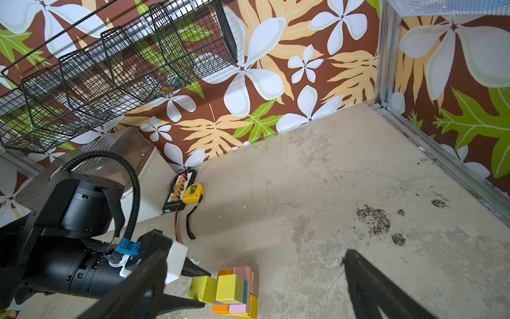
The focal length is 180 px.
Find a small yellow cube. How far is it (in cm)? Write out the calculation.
Pixel: (229, 294)
Endpoints: (217, 288), (243, 290)
Size in pixels = √((243 - 217)² + (290 - 288)²) = 26 px
Real size ≈ 3.8 cm
Depth = focal length · real size / size in pixels = 180 · 3.8 / 26 = 26.3 cm
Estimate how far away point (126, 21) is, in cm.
41.2
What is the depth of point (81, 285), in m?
0.204
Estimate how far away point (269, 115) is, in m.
0.597
